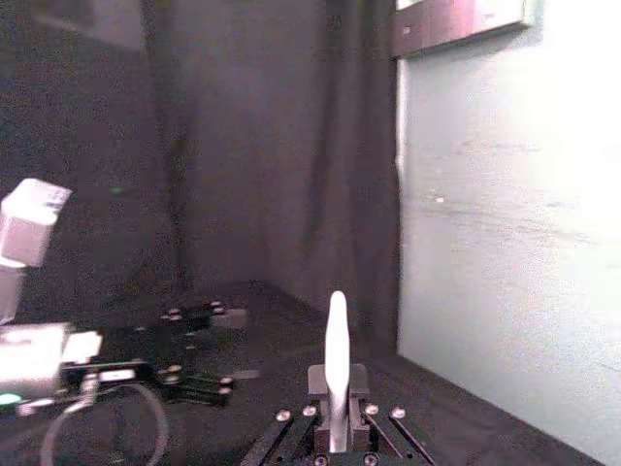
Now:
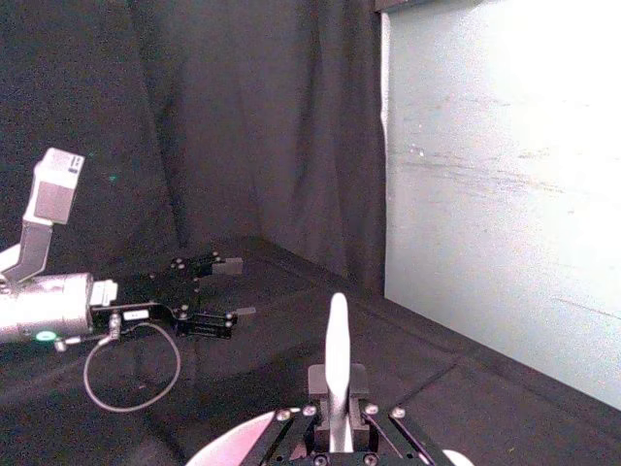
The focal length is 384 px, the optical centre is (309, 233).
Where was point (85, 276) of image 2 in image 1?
[63, 327]
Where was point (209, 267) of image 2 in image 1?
[206, 319]
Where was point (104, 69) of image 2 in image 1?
[115, 104]
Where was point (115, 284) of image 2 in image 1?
[99, 337]
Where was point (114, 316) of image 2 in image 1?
[90, 376]
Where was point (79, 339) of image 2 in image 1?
[48, 401]
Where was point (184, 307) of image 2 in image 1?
[175, 367]
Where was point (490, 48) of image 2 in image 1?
[514, 93]
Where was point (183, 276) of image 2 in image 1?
[176, 329]
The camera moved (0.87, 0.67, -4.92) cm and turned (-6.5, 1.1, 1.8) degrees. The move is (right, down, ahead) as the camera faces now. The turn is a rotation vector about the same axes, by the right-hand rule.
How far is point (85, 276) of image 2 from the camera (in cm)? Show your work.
Match in image 1: (63, 327)
Lens distortion: small
Corrected for the turn = (63, 327) rotated by (6.5, -1.1, -1.8) degrees = (60, 290)
Shift in x = 60 − 85 = -25 px
Pixels from centre = 60 − 309 = -249 px
Depth = (focal length × move right − pixels from centre × move ahead) / shift = (384 × 0.87 − (-249) × (-4.92)) / (-25) = (334.08 − 1225.08) / (-25) = -891 / (-25) = 35.6 cm
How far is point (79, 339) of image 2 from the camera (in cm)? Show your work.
Match in image 1: (48, 401)
Lens distortion: small
Corrected for the turn = (48, 401) rotated by (6.5, -1.1, -1.8) degrees = (53, 361)
Shift in x = 53 − 79 = -26 px
Pixels from centre = 53 − 309 = -256 px
Depth = (focal length × move right − pixels from centre × move ahead) / shift = (384 × 0.87 − (-256) × (-4.92)) / (-26) = (334.08 − 1259.52) / (-26) = -925.44 / (-26) = 35.6 cm
